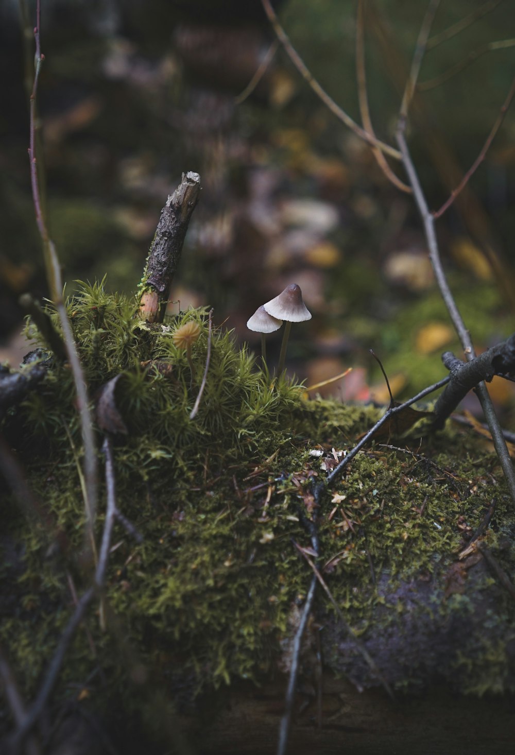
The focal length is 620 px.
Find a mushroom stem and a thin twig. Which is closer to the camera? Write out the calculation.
Mushroom stem: pixel (284, 348), depth ≈ 28.0 cm
Thin twig: pixel (78, 610), depth ≈ 18.5 cm
Compare the depths: 18.5 < 28.0
Closer: thin twig
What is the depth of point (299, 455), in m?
0.25
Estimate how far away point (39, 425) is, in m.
0.23
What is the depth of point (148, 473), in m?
0.23
